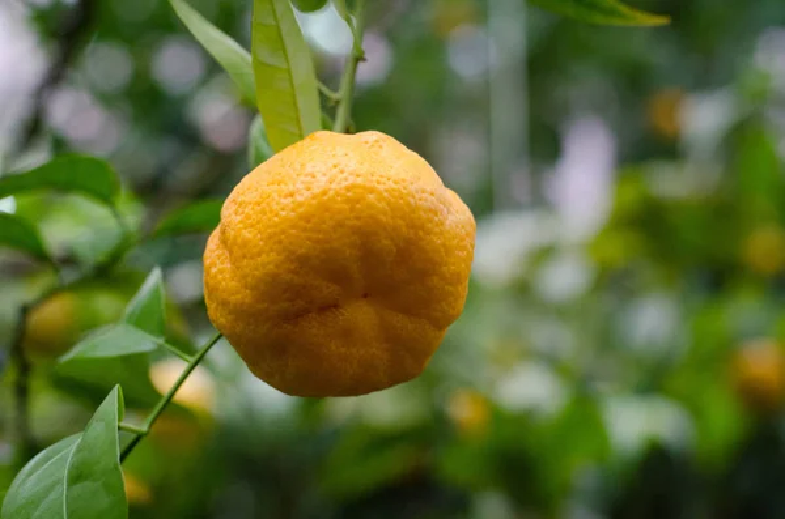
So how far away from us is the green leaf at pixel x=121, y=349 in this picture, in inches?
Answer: 10.9 in
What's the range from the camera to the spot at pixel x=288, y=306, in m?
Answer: 0.246 m
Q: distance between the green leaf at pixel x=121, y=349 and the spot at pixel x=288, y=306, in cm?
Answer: 5.6 cm
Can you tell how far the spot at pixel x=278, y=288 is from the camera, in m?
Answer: 0.245 m
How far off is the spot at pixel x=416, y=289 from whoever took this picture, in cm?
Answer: 25.4 cm
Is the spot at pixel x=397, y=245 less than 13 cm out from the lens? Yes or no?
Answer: no
